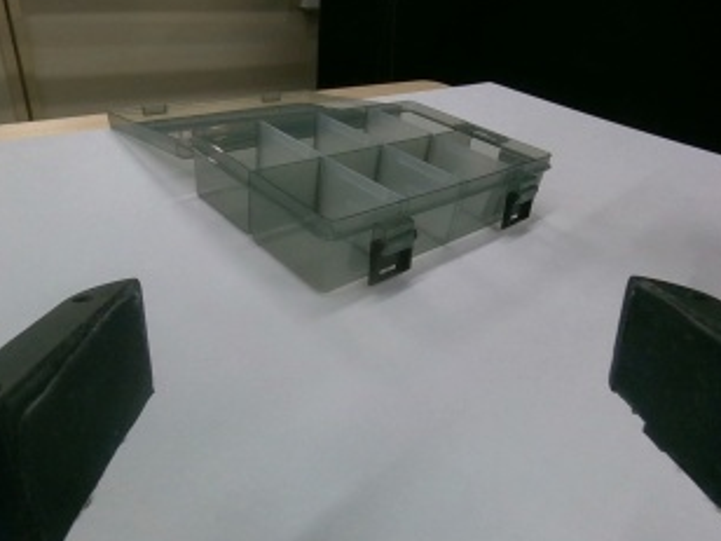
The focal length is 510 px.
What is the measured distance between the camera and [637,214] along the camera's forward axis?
0.384 meters

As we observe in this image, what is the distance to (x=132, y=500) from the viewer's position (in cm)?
14.8

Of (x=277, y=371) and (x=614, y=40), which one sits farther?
(x=614, y=40)

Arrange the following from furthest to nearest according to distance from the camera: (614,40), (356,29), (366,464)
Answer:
(356,29)
(614,40)
(366,464)

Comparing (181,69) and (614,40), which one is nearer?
(614,40)

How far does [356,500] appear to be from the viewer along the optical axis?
0.161 meters

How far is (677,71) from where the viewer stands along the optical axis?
96.5 cm

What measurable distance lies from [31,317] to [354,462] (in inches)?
5.78

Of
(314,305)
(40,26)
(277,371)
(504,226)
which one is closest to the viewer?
(277,371)

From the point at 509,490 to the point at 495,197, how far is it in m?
0.185

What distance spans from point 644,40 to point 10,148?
1.082m

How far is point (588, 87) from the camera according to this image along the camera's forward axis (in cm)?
110.4

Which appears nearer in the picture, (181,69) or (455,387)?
(455,387)

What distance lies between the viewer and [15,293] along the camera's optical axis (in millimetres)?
215

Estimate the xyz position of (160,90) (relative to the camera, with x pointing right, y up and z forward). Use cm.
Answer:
(-62.8, 56.5, 155.1)

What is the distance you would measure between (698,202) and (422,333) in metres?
0.319

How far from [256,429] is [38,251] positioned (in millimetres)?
154

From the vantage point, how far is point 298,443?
174 mm

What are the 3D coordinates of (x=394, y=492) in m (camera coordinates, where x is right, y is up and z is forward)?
(0.011, -0.072, 0.165)

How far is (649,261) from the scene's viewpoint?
32.4cm

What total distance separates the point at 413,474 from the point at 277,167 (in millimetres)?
167

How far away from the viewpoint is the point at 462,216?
299 mm

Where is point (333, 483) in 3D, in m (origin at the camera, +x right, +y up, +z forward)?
(-0.009, -0.069, 0.164)
